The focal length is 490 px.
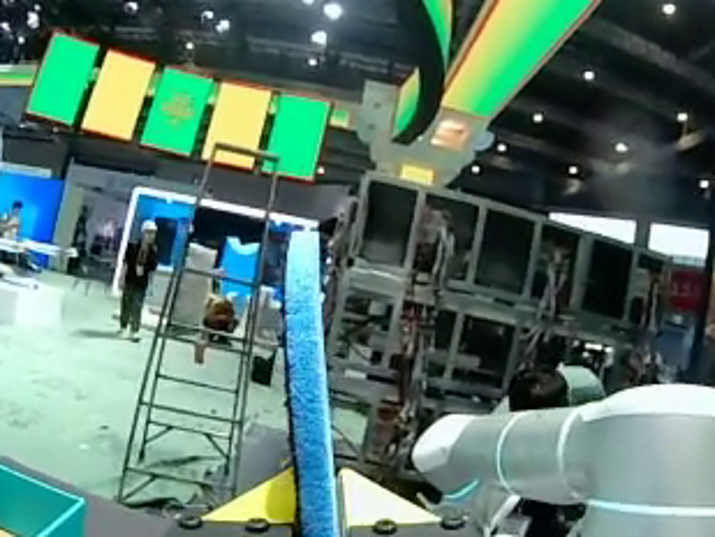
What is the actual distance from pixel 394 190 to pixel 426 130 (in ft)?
15.30

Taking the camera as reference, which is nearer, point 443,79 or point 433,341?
point 433,341

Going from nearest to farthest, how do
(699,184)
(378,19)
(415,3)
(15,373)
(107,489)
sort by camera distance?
(107,489), (15,373), (415,3), (378,19), (699,184)

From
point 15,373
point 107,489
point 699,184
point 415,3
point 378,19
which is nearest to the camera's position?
point 107,489

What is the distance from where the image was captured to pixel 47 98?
594.3cm

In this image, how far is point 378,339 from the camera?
2374mm

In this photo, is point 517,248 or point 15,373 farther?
point 15,373

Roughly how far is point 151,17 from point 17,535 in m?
7.20

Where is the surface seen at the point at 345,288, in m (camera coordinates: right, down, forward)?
(-0.055, 0.092, 2.306)

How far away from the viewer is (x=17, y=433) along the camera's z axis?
2.48 meters

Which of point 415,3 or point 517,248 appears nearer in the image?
point 517,248

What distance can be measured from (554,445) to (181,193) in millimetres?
7072

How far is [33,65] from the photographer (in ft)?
20.12

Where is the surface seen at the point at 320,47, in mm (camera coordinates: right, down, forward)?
(-519, -3218, 6612)

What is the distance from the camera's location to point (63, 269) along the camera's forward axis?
640.2 cm

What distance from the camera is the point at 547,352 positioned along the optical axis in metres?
2.38

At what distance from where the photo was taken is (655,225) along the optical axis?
248.31 inches

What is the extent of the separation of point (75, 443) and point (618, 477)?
129.86 inches

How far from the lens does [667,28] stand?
4.40 meters

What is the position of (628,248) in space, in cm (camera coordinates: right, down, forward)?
(148.3, -12.4, 239.8)

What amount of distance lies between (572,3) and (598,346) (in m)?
3.61

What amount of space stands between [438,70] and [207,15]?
3.37 meters

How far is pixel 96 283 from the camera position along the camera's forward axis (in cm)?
661.2
